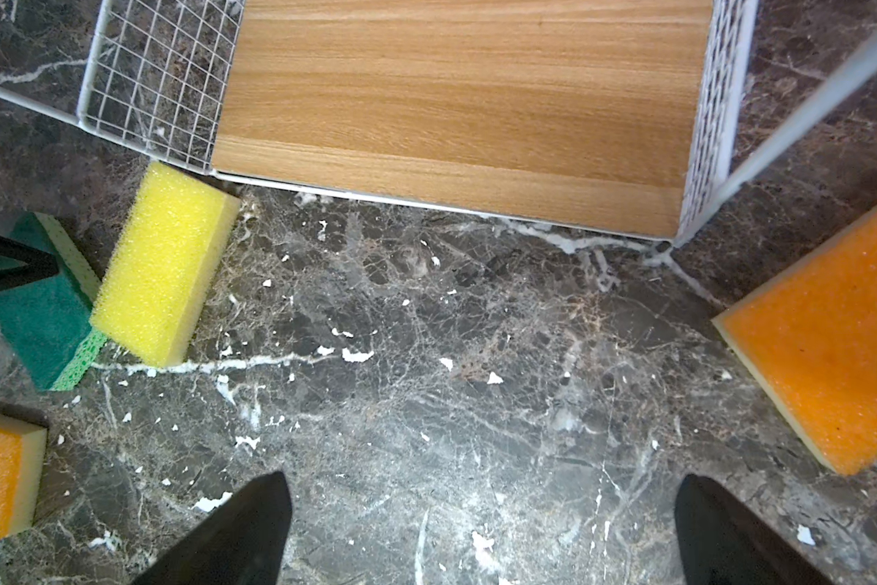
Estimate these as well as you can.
If the yellow sponge at 167,253 were exchanged with the orange rectangular foam sponge at 4,442, would the yellow sponge at 167,253 have to travel rightward in the camera's view? Format: JSON
Answer:
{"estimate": "no"}
If I'm facing the camera, should I look to my right or left of the orange rectangular foam sponge at 4,442 to find the yellow sponge at 167,253? Format: JSON
Answer:
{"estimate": "left"}
Ranking the objects by how close they appear to the image's bottom edge, closest first, does the orange rectangular foam sponge at 4,442 rank above the yellow sponge at 167,253? Format: JSON
Answer:
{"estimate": "yes"}
